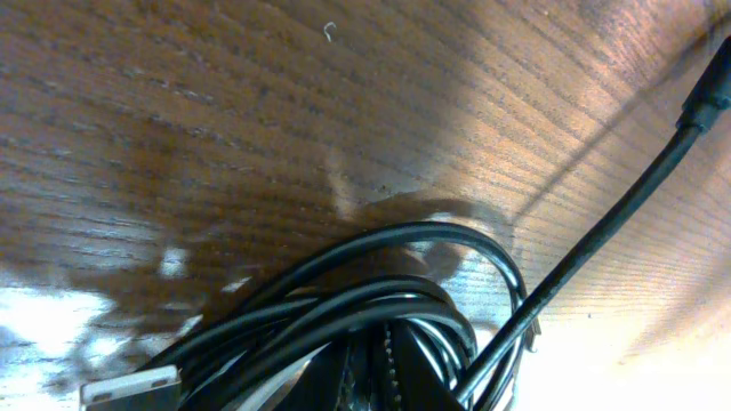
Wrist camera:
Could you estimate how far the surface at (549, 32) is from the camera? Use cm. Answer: about 7 cm
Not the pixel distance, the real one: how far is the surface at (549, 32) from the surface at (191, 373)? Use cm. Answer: about 10 cm
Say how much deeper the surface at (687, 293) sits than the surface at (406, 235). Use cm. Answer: about 20 cm
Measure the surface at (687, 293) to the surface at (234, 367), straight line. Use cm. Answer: about 35 cm
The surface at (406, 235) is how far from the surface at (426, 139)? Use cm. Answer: about 2 cm
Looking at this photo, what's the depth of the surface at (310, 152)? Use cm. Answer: about 6 cm
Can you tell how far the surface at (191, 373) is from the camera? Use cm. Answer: about 7 cm
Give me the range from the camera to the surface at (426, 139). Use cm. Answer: about 7 cm
